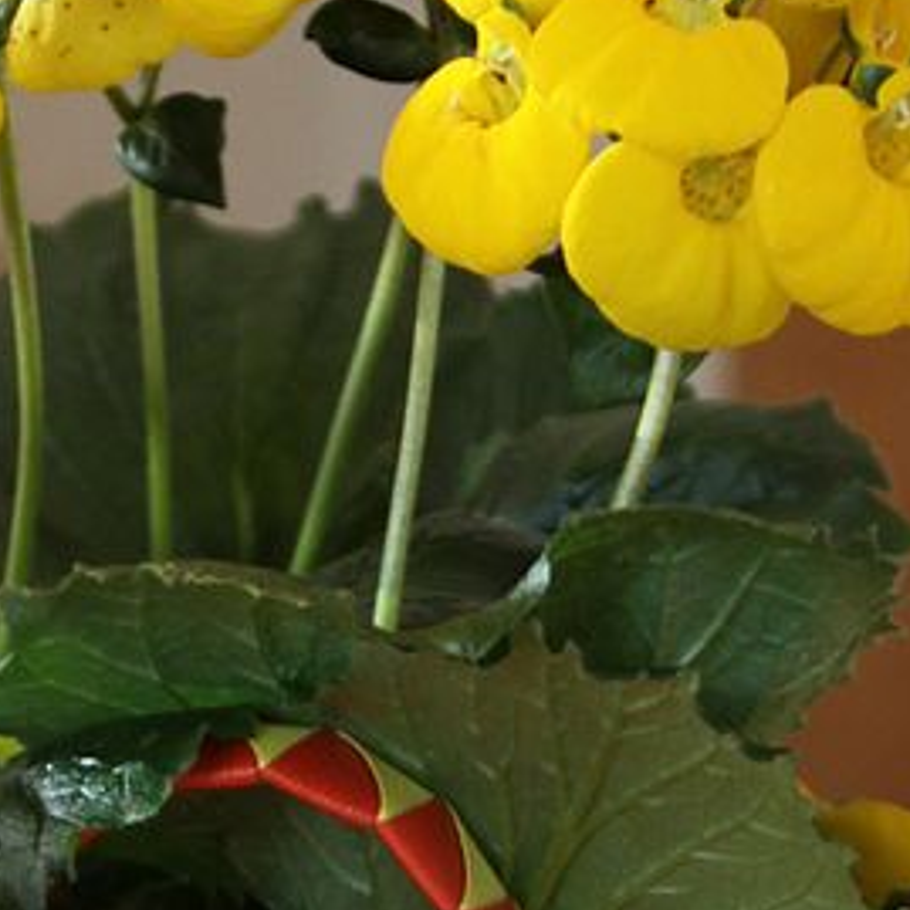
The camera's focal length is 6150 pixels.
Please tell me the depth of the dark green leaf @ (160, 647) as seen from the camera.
65.2 cm
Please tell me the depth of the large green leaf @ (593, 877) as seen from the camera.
68.0 cm
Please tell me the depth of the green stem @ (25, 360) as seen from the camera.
70.0 cm
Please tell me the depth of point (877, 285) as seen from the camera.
64.4 cm
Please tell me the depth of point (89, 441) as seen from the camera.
79.5 cm
